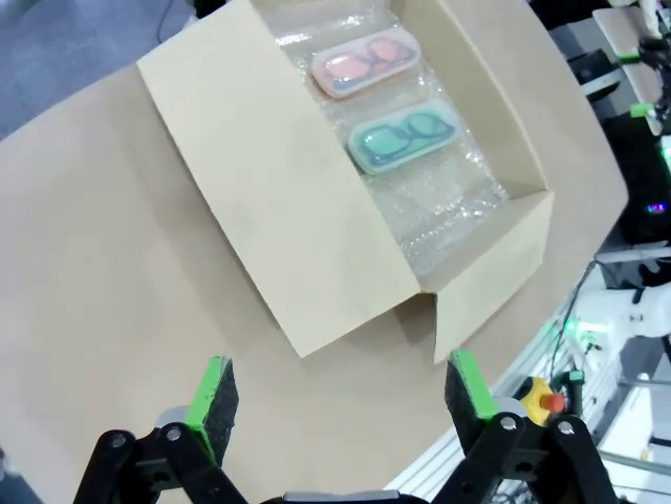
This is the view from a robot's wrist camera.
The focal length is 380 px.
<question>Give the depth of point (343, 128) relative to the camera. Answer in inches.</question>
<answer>17.3 in</answer>
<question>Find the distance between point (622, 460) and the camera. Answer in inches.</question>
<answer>26.5 in</answer>
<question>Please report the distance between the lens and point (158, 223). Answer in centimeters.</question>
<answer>35.7 cm</answer>
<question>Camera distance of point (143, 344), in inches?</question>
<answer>13.4 in</answer>
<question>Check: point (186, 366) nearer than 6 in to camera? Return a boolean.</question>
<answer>false</answer>
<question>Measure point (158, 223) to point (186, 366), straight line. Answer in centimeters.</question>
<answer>14.8 cm</answer>
